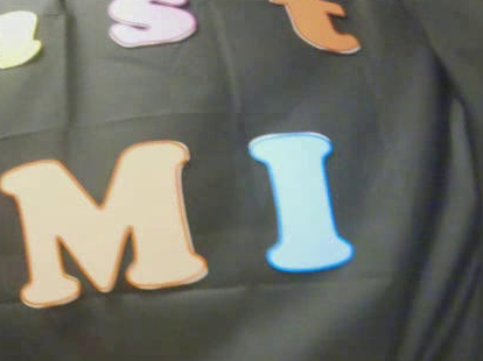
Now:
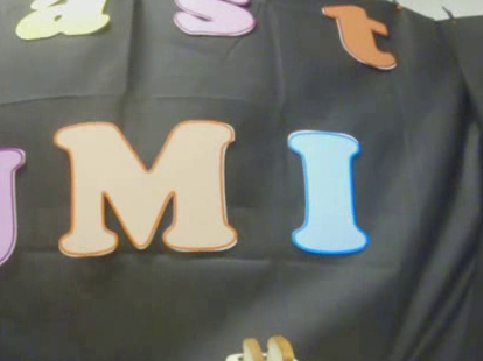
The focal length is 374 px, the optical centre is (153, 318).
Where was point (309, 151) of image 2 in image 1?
[275, 158]
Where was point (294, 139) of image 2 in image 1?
[257, 146]
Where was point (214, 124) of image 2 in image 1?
[164, 144]
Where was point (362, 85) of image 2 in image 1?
[324, 75]
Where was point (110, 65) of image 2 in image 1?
[48, 96]
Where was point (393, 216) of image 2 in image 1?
[379, 217]
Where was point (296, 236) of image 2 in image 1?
[272, 256]
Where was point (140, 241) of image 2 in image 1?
[103, 284]
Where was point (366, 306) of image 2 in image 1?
[361, 322]
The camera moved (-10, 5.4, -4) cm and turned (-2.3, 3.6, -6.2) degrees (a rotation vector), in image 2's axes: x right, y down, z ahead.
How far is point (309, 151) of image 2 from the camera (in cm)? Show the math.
Match in image 1: (275, 158)
Lens distortion: too large to triangulate
Depth by eye ~ 68.1 cm
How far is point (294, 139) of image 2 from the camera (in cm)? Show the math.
Match in image 1: (257, 146)
Lens distortion: too large to triangulate
Depth by eye ~ 67.6 cm
